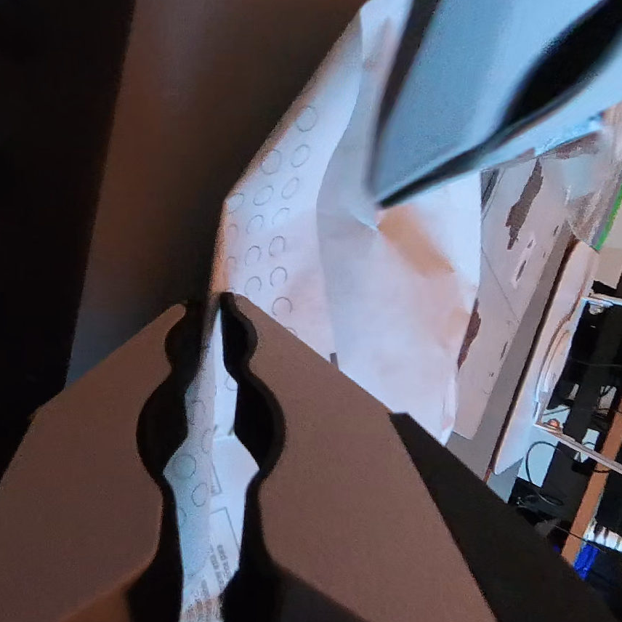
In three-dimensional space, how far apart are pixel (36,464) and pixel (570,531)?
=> roughly 1794 millimetres
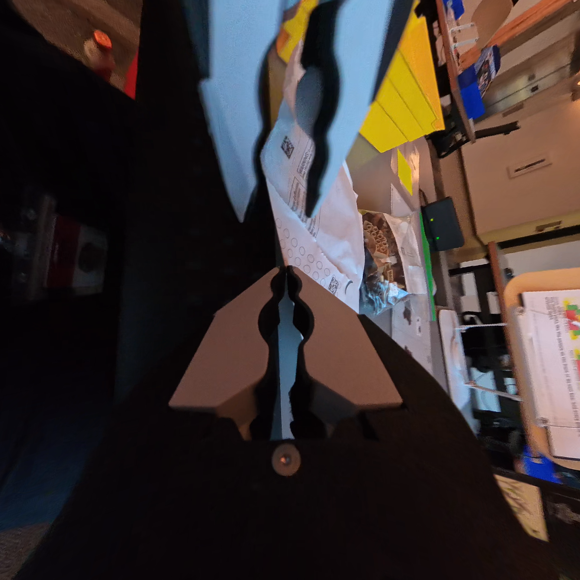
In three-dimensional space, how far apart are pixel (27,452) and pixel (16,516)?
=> roughly 51 millimetres
